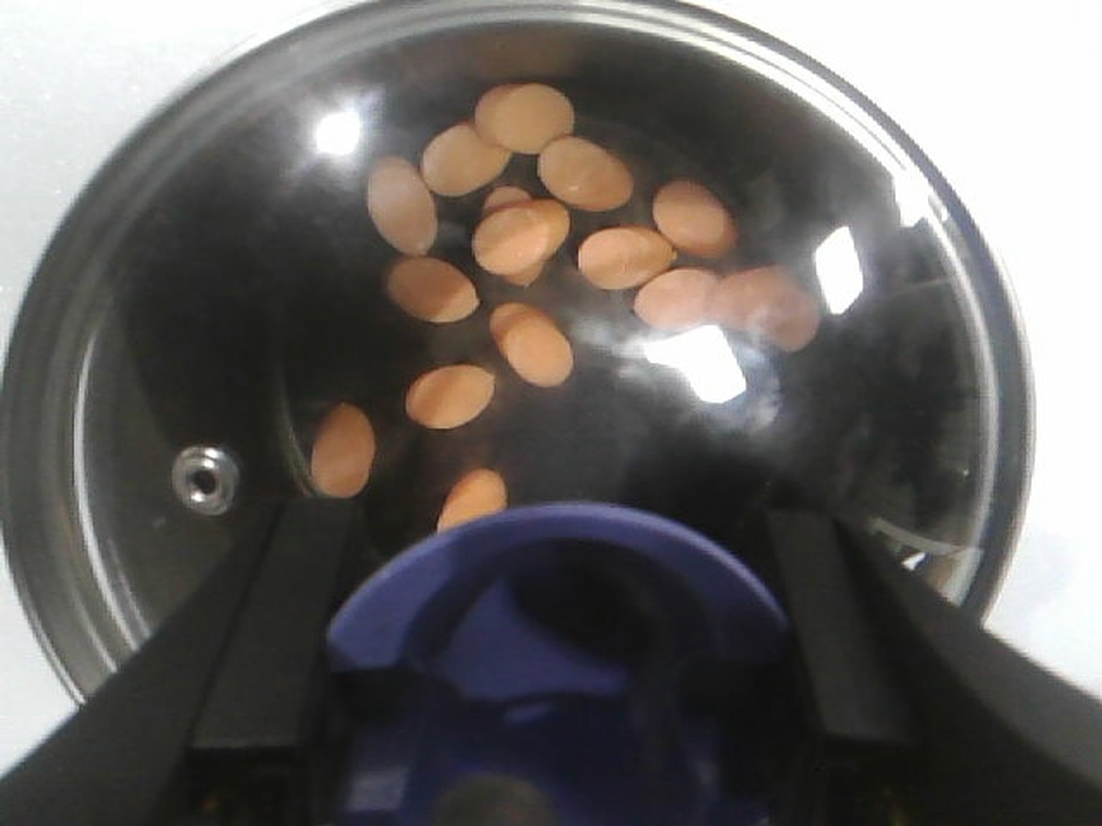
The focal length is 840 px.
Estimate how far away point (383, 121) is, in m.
0.197
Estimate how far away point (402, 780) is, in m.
0.091
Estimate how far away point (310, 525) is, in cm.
10.3
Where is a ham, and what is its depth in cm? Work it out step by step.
Position in the image: (519, 241)
Edge pixels: (491, 273), (546, 200)
Size in the image = √((546 − 491)² + (273 − 200)²) = 91 px
True size ≈ 2.4 cm
Depth = focal length × true size ÷ size in the image = 840 × 2.4 ÷ 91 = 22.2 cm
